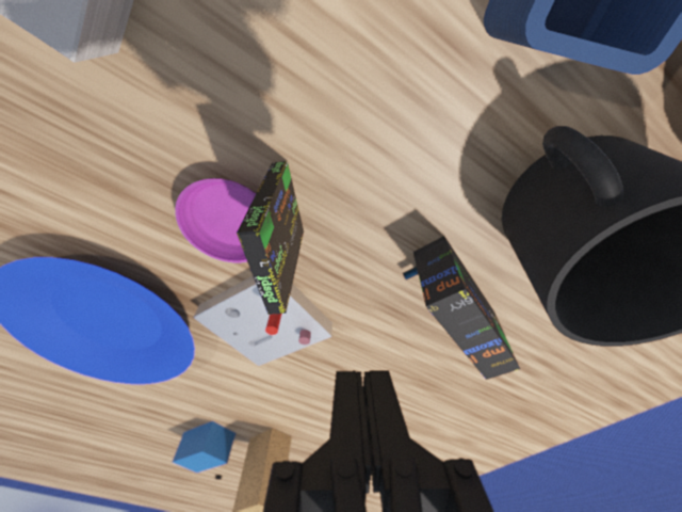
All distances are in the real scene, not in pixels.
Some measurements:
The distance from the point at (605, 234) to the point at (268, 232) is 145mm.
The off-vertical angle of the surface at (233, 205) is 90 deg.
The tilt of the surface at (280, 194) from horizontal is 90 deg.
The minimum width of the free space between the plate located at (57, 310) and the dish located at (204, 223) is 56mm.
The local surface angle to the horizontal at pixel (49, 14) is 0 deg.
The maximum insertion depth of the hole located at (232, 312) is 7mm.
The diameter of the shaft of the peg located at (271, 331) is 9mm.
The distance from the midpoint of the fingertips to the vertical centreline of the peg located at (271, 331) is 95mm.
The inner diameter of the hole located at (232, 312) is 12mm.
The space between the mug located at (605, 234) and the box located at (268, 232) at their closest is 130mm.
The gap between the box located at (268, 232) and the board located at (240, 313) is 34mm.
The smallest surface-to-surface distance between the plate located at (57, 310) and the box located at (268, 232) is 113mm.
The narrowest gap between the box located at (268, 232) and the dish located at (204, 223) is 5mm.
